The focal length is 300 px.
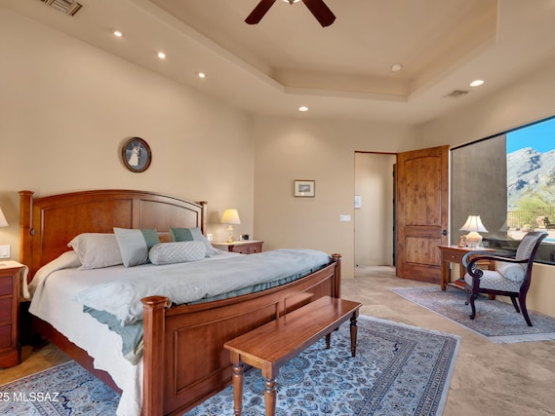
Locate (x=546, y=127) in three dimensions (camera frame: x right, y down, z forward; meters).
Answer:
(3.41, -1.03, 3.69)

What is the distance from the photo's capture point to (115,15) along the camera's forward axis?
2.82m

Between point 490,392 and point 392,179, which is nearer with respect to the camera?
point 490,392

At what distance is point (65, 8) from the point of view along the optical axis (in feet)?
9.05

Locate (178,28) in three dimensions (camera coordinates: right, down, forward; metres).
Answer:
(-0.99, -1.80, 3.02)

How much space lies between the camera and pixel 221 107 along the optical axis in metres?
4.83

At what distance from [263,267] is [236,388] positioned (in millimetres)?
831

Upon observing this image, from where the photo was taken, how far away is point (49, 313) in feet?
7.56

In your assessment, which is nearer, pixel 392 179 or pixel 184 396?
pixel 184 396

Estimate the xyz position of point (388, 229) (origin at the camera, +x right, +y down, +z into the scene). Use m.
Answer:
(2.69, 0.52, 7.12)

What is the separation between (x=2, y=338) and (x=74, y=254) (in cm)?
77

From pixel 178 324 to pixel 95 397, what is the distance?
0.97 meters

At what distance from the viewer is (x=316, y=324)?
2.04 m

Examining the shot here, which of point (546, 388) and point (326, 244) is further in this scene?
point (326, 244)

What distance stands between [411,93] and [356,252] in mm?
3718

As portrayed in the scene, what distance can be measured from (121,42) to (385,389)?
13.3 feet

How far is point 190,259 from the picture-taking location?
10.1 ft

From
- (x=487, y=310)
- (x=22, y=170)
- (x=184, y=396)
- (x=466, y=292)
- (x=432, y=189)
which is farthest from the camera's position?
(x=432, y=189)

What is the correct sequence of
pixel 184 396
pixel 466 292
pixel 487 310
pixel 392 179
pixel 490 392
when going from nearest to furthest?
pixel 184 396 → pixel 490 392 → pixel 487 310 → pixel 466 292 → pixel 392 179

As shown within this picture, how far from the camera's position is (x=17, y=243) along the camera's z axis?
2811 mm

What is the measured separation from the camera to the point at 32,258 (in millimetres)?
2828

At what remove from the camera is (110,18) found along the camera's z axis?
2865 millimetres

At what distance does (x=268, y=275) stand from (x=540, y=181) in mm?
4077
